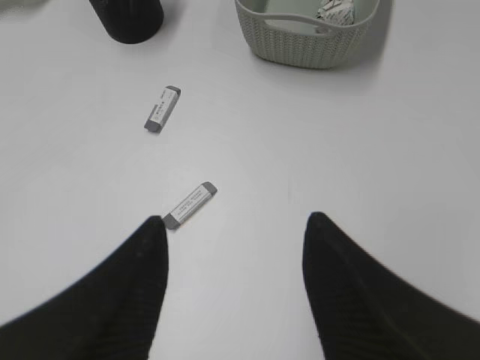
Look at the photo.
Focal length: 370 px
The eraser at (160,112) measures 2.0 cm across.
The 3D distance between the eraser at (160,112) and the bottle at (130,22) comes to 11.5 cm.
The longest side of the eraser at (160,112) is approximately 6.1 cm.
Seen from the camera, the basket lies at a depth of 37.0 cm.
